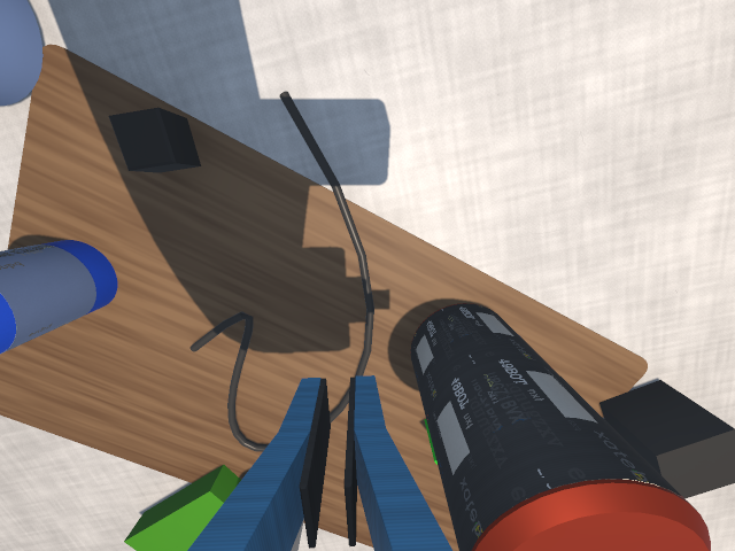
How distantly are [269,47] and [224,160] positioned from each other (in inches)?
2.39

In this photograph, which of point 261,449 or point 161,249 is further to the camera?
point 261,449

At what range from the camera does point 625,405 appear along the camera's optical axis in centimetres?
19.7

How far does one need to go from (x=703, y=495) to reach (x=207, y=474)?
0.40 m

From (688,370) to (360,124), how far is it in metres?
0.28

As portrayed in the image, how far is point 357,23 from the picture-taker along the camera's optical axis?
5.60 inches

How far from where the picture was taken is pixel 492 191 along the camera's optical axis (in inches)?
6.53

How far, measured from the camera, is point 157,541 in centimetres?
22.0

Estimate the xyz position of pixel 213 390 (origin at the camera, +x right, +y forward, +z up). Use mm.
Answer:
(-110, 204, -82)

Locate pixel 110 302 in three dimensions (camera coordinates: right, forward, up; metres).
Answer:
(-0.164, 0.184, -0.017)

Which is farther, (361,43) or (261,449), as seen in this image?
(261,449)

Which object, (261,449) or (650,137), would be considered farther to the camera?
(261,449)

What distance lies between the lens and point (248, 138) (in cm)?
15.8

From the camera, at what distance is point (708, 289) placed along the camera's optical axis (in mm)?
184

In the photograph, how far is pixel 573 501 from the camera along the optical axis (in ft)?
0.23

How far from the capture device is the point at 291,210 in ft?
0.55

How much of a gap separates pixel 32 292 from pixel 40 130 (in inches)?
3.55
